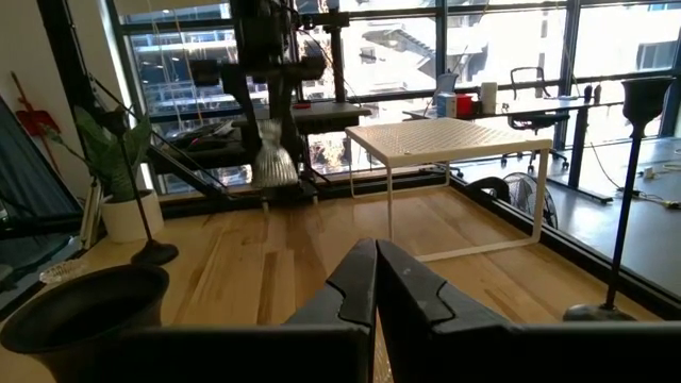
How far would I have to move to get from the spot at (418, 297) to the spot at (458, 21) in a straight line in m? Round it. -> Approx. 4.0 m.
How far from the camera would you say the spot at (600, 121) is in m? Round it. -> Approx. 3.7 m.
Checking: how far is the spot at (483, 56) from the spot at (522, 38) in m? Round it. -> Approx. 0.5 m.
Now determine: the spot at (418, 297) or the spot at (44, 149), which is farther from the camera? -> The spot at (44, 149).
